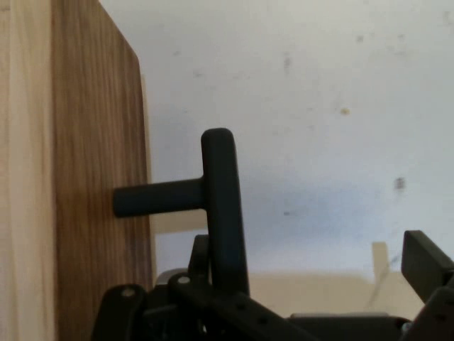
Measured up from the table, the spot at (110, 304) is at 0.134 metres.
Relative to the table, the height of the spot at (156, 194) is 0.080 metres.
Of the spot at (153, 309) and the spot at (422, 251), the spot at (422, 251) is lower.
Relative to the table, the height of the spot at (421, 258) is 0.082 metres.
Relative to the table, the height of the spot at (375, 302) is 0.000 metres.
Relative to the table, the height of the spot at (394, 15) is 0.000 metres.
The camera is 0.250 metres above the table.
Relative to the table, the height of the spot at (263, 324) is 0.143 metres.
